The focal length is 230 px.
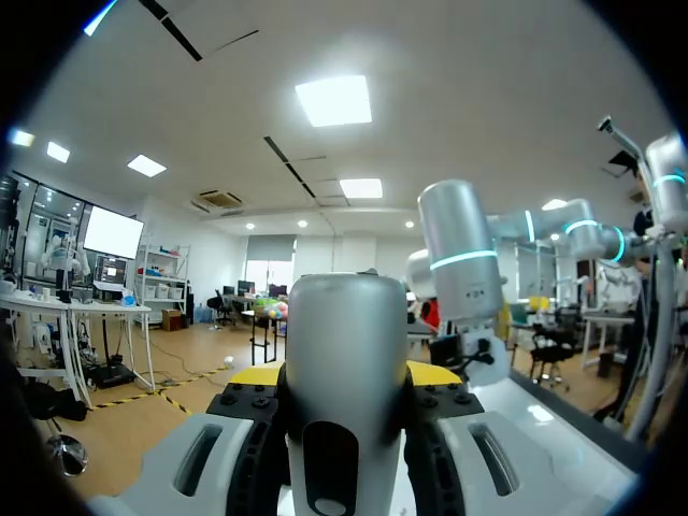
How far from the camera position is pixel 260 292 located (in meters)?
5.275

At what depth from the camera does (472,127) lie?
1759 mm

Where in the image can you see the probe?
(345,323)

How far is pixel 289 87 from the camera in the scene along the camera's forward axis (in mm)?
1458

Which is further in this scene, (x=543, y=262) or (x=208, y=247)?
(x=208, y=247)

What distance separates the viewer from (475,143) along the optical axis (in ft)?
6.562

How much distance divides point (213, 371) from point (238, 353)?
0.851m

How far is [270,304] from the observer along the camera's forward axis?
7.382 ft

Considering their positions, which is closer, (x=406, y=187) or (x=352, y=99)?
(x=352, y=99)

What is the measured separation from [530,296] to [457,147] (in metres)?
4.239

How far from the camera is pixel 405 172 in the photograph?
2876 mm

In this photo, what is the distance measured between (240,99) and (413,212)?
3.436 meters

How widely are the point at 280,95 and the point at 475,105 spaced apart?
177.6cm

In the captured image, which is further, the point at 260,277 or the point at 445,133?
the point at 260,277

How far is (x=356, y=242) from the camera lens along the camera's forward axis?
5163 mm

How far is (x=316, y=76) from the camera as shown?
1365 millimetres

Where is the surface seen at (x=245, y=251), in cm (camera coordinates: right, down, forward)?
(-277.9, -40.4, 565.5)

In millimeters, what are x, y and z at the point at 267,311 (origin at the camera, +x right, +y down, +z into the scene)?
(-818, 449, 2133)
